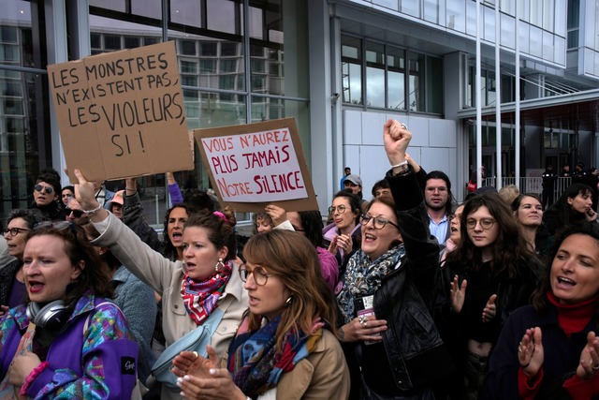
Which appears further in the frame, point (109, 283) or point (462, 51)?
point (462, 51)

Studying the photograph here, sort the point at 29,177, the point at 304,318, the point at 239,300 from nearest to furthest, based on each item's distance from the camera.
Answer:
the point at 304,318, the point at 239,300, the point at 29,177

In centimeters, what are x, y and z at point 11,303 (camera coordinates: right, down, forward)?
(-188, 67, 319)

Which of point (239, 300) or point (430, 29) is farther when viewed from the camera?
point (430, 29)

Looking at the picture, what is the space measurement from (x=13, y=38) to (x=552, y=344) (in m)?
9.72

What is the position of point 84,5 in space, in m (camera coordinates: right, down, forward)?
(-4.03, -3.65, 9.15)

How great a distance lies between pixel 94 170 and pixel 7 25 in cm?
748

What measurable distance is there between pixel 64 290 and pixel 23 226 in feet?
5.67

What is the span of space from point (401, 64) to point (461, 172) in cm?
495

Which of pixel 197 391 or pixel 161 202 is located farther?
pixel 161 202

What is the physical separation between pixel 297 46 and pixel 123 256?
11908 millimetres

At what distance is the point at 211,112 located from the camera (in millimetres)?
11750

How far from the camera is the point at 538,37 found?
2081 cm

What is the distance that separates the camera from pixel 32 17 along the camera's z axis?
8914 mm

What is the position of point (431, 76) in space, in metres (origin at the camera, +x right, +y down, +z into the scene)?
(5.01, -4.67, 18.44)

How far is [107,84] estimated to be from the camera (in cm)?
312

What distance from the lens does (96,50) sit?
955 cm

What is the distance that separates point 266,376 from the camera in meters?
1.91

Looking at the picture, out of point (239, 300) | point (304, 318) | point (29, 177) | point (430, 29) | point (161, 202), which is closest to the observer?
point (304, 318)

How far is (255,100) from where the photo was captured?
12.6 metres

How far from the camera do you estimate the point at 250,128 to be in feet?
11.1

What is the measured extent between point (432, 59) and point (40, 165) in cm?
1431

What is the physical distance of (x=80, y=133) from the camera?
3133 mm
